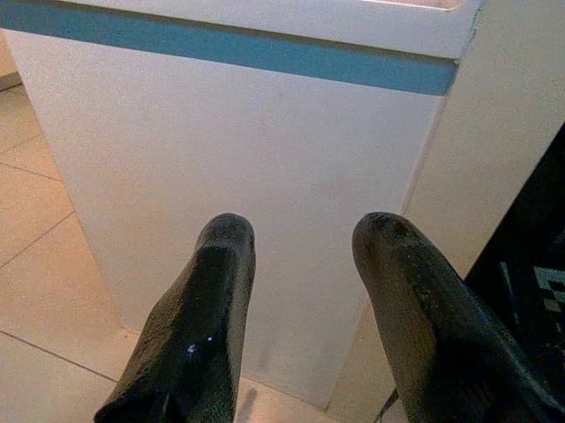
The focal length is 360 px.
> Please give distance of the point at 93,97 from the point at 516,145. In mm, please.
Approximately 496 mm.
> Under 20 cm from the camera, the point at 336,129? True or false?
false
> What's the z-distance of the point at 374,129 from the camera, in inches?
About 14.3 in from the camera.
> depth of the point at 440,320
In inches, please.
About 2.4 in from the camera.
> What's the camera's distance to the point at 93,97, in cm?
Looks like 47.6 cm.
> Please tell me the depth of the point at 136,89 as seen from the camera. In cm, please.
That's 44.3 cm.
